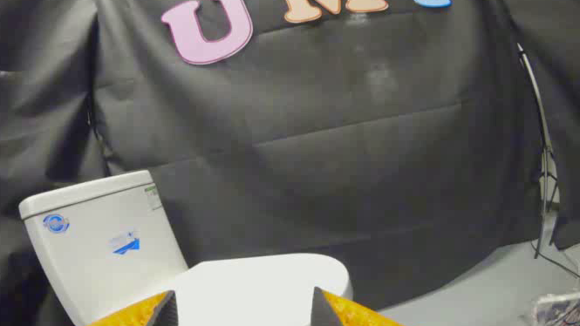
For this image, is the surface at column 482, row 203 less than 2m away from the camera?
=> Yep
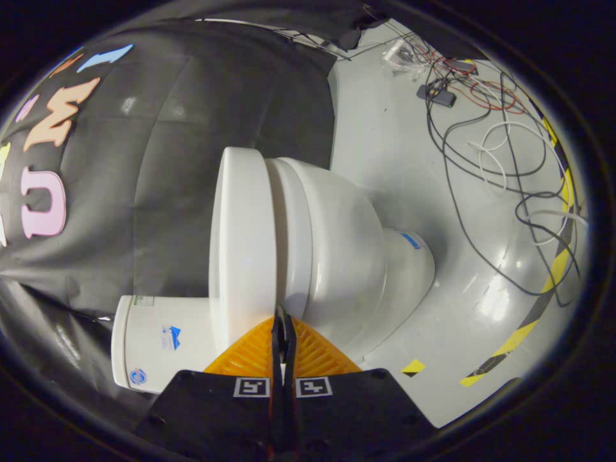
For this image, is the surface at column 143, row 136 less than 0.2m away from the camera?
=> Nope
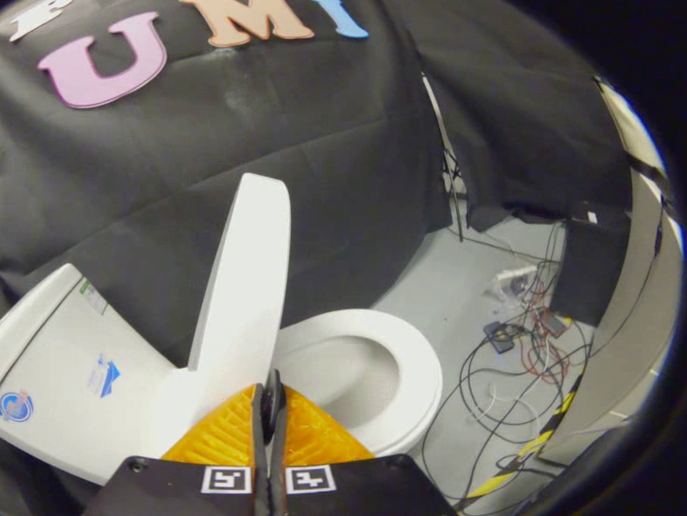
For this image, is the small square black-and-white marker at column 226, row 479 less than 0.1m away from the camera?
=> Yep
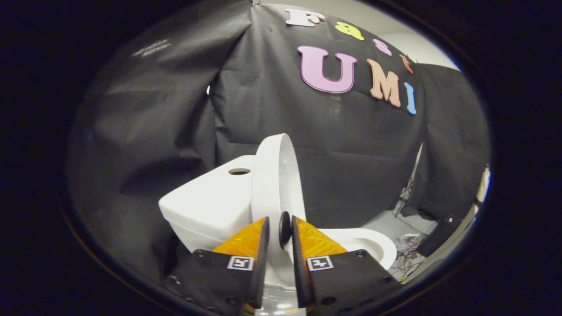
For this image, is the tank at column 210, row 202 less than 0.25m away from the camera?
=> Yep
